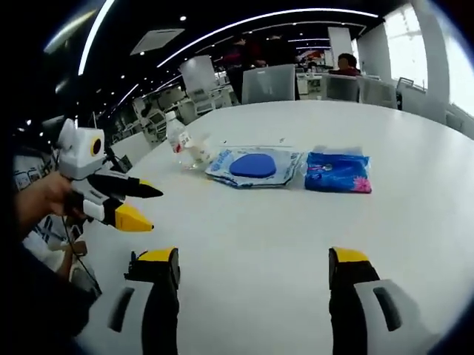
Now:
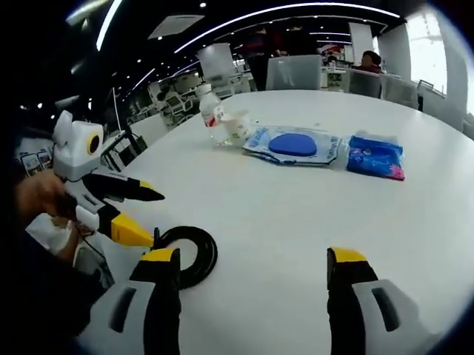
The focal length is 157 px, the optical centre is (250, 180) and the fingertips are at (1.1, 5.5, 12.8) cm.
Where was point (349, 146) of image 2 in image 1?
[306, 163]
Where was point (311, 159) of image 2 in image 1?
[267, 180]
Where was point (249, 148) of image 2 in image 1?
[211, 172]
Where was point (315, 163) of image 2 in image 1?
[271, 184]
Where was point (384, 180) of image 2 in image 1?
[347, 194]
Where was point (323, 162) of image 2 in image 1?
[279, 183]
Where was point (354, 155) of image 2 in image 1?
[312, 173]
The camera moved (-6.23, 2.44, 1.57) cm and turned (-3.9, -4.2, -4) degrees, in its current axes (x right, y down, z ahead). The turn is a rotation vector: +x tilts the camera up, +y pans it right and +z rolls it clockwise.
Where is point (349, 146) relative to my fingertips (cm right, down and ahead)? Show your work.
In image 1: (306, 163)
Lens distortion: too large to triangulate
Estimated depth ≈ 25.9 cm
Right of the camera ≈ 19.4 cm
Down from the camera ≈ -6.8 cm
Offset = (right, down, depth) - fingertips = (19.4, -6.8, 25.9) - (1.1, 5.5, 12.8) = (18.3, -12.3, 13.1) cm
Between the fingers? no
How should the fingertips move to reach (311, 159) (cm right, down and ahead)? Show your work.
In image 1: (267, 180)
Lens distortion: too large to triangulate
Estimated depth ≈ 29.4 cm
Right of the camera ≈ 12.2 cm
Down from the camera ≈ -4.2 cm
Offset = (right, down, depth) - fingertips = (12.2, -4.2, 29.4) - (1.1, 5.5, 12.8) = (11.1, -9.7, 16.6) cm
Between the fingers? no
